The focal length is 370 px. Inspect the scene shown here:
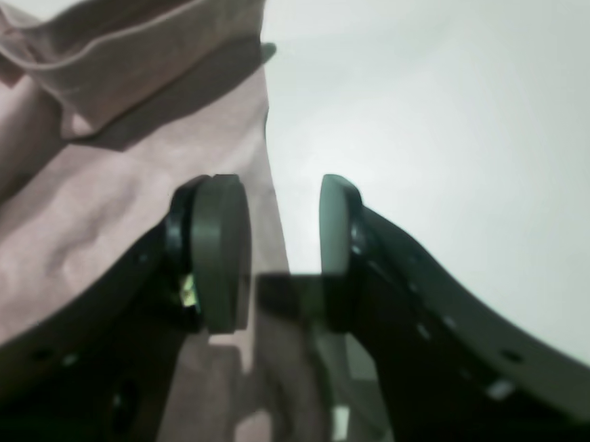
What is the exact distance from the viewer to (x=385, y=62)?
4.50 inches

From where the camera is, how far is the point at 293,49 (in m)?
0.117

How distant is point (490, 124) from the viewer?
4.37 inches

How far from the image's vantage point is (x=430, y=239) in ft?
0.363

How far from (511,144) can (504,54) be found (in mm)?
28

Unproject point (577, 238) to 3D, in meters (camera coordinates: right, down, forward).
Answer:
(0.083, 0.005, 0.108)

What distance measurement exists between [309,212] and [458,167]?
0.047 m

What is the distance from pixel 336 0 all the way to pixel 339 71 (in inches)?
0.91

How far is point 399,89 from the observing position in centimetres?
11.4

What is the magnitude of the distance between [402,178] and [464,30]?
0.049 meters

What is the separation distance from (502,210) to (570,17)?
0.062 meters

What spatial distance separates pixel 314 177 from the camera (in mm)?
114

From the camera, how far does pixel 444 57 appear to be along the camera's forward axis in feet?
0.371

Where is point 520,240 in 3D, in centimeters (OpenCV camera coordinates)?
(6.7, 0.6, 10.9)

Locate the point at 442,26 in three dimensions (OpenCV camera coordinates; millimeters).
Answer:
(45, -60, 113)

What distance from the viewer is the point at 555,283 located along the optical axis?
10.7 centimetres

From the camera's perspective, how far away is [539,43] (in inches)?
4.37

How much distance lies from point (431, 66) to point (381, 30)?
1.9 cm
